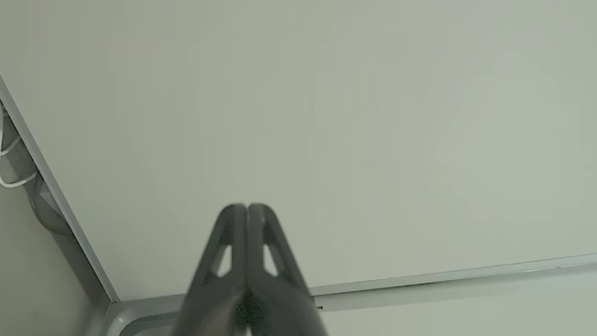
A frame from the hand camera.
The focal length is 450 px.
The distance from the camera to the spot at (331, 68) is 677 millimetres.
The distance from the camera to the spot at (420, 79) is 693 millimetres.
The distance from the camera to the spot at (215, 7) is 624 millimetres.
